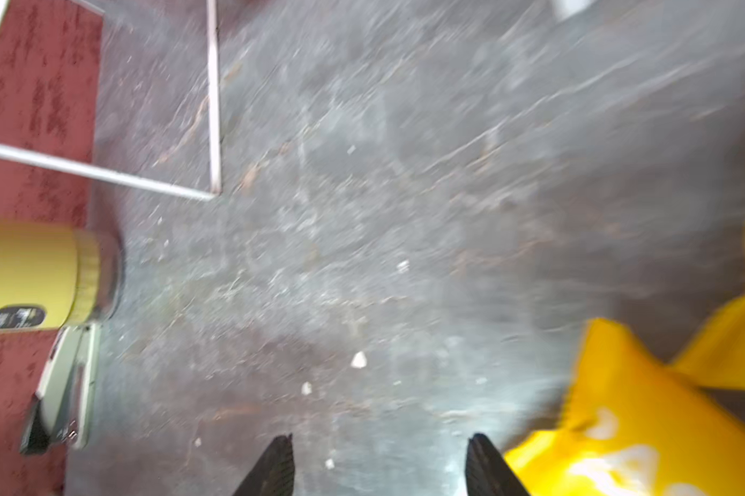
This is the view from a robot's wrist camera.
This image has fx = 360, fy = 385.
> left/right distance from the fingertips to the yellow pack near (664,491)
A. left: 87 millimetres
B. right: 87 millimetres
B
